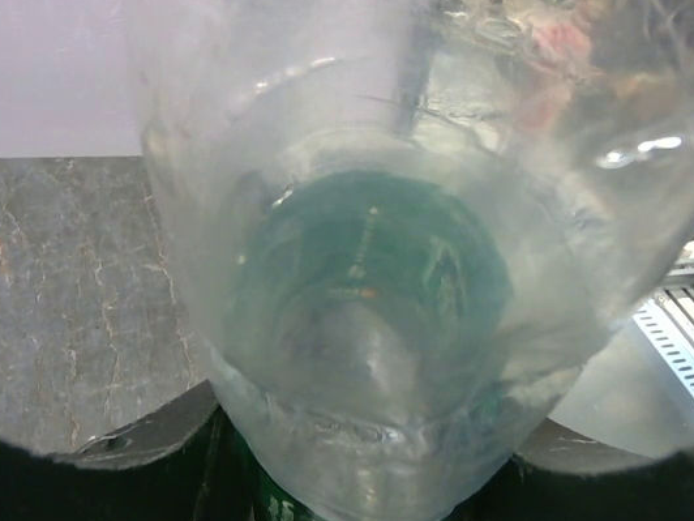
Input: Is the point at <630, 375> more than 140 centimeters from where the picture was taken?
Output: no
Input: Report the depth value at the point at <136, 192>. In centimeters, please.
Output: 71.1 centimeters
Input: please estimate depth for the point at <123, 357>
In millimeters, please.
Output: 516 millimeters
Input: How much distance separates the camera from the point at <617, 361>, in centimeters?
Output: 59.3 centimeters
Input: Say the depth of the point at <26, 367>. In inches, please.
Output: 19.5 inches
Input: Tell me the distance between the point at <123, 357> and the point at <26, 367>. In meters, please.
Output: 0.089 meters
